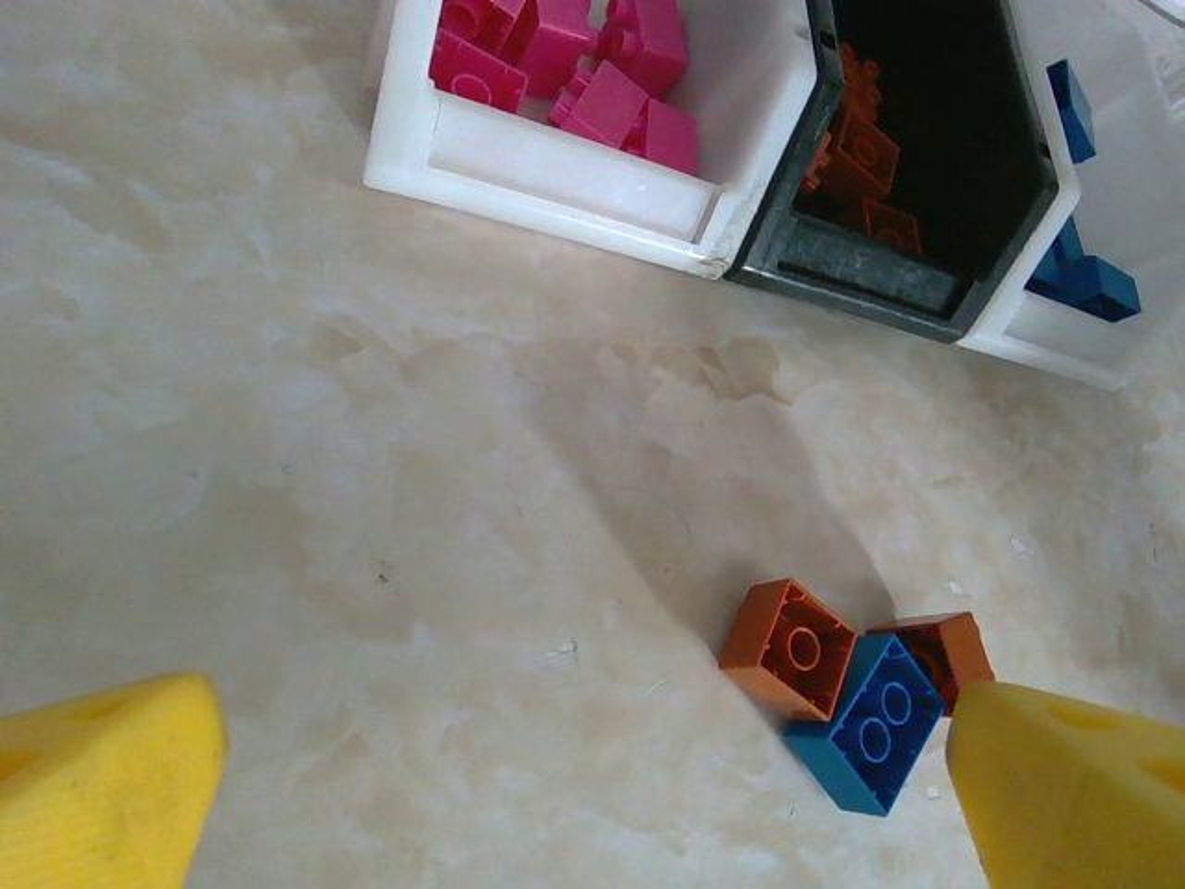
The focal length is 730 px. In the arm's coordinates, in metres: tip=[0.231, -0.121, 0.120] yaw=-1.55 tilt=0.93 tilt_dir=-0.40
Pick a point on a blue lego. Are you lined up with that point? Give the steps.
Blue lego: at (861, 754)
Going straight down, the gripper lands at: (376, 718)
Error right in the image ≈ 0.144 m
Error up in the image ≈ -0.008 m
Image right, in the arm's axes = (cos(yaw), sin(yaw)) = (cos(-1.55), sin(-1.55)) = (0.021, -1.000)
Image up, in the arm's axes = (-sin(yaw), cos(yaw)) = (1.000, 0.021)
Move = error right × image right + error up × image up = 0.144 × (0.021, -1.000) + (-0.008) × (1.000, 0.021) = (-0.005, -0.144) m
New position = tip + move = (0.231, -0.121) + (-0.005, -0.144) = (0.226, -0.265) m
Length of the move = √((-0.005)² + (-0.144)²) = 0.144 m
Lined up (within 0.02 m)? 0.144 ≥ 0.02, so no
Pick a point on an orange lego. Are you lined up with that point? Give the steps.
Orange lego: at (787, 649)
Going straight down, the gripper lands at: (376, 718)
Error right in the image ≈ 0.115 m
Error up in the image ≈ 0.022 m
Image right, in the arm's axes = (cos(yaw), sin(yaw)) = (cos(-1.55), sin(-1.55)) = (0.021, -1.000)
Image up, in the arm's axes = (-sin(yaw), cos(yaw)) = (1.000, 0.021)
Move = error right × image right + error up × image up = 0.115 × (0.021, -1.000) + 0.022 × (1.000, 0.021) = (0.024, -0.115) m
New position = tip + move = (0.231, -0.121) + (0.024, -0.115) = (0.255, -0.236) m
Length of the move = √(0.024² + (-0.115)²) = 0.117 m
Lined up (within 0.02 m)? 0.117 ≥ 0.02, so no
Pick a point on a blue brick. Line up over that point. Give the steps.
Blue brick: at (1097, 287)
Going straight down, the gripper lands at: (376, 718)
Error right in the image ≈ 0.289 m
Error up in the image ≈ 0.186 m
Image right, in the arm's axes = (cos(yaw), sin(yaw)) = (cos(-1.55), sin(-1.55)) = (0.021, -1.000)
Image up, in the arm's axes = (-sin(yaw), cos(yaw)) = (1.000, 0.021)
Move = error right × image right + error up × image up = 0.289 × (0.021, -1.000) + 0.186 × (1.000, 0.021) = (0.192, -0.285) m
New position = tip + move = (0.231, -0.121) + (0.192, -0.285) = (0.423, -0.406) m
Length of the move = √(0.192² + (-0.285)²) = 0.344 m
Lined up to begin with (within 0.02 m)? 0.344 ≥ 0.02, so no
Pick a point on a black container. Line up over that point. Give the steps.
Black container: at (976, 180)
Going straight down, the gripper lands at: (376, 718)
Error right in the image ≈ 0.201 m
Error up in the image ≈ 0.206 m
Image right, in the arm's axes = (cos(yaw), sin(yaw)) = (cos(-1.55), sin(-1.55)) = (0.021, -1.000)
Image up, in the arm's axes = (-sin(yaw), cos(yaw)) = (1.000, 0.021)
Move = error right × image right + error up × image up = 0.201 × (0.021, -1.000) + 0.206 × (1.000, 0.021) = (0.210, -0.197) m
New position = tip + move = (0.231, -0.121) + (0.210, -0.197) = (0.441, -0.318) m
Length of the move = √(0.210² + (-0.197)²) = 0.288 m
Lined up to begin with (within 0.02 m)? 0.288 ≥ 0.02, so no
